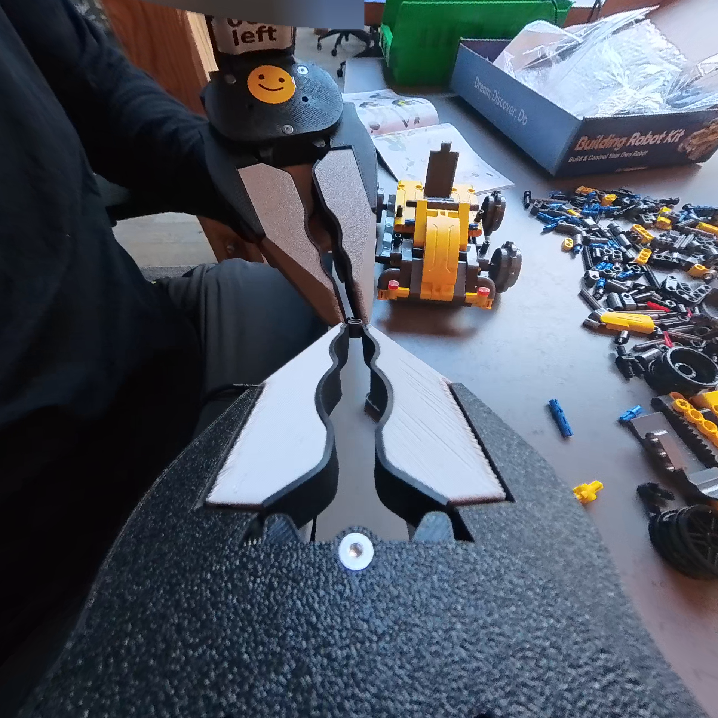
Prompt: Check: pixel column 292, row 410 nearer than 20 cm to camera? (Y/N)
Response: Y

Prompt: what is distance of pixel column 87, row 552 to the camera
Measure in cm.
Response: 20.2 cm

Prompt: From where this photo was taken, how far away is pixel column 193, row 374, in cm?
Response: 28.1 cm

Prompt: Estimate depth: pixel column 258, row 636. Measure in cm.
Response: 4.2 cm

